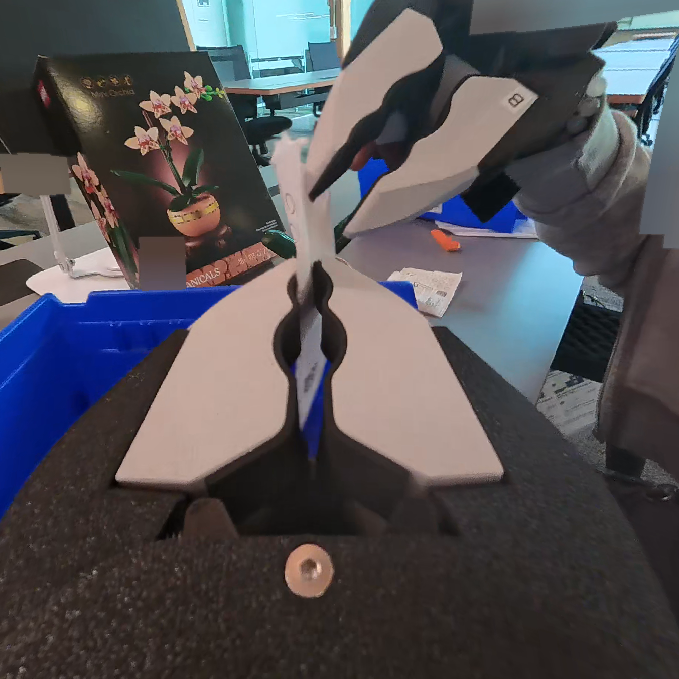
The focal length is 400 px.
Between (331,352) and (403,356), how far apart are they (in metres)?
0.021

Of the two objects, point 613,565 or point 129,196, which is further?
point 129,196

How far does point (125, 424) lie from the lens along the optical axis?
73 mm

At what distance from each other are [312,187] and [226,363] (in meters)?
0.090

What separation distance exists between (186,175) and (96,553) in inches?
17.16

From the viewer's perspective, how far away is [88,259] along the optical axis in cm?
55.6

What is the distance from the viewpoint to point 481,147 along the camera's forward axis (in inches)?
5.92

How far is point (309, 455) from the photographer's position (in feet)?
0.954

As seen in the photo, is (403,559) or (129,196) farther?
(129,196)

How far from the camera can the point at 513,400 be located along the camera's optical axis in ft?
0.266

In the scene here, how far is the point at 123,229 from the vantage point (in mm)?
375

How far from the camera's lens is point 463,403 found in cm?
8.0

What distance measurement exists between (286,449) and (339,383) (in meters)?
0.017

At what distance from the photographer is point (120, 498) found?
63mm

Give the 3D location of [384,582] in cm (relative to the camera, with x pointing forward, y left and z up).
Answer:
(5.3, -0.5, -2.9)

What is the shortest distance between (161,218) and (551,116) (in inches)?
14.29

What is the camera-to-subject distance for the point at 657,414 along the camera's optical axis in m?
0.365

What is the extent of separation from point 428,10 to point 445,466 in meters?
0.181

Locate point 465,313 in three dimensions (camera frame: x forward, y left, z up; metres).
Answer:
(0.452, -0.136, 0.032)

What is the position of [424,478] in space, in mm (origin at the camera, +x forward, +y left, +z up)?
(68, -13, -21)
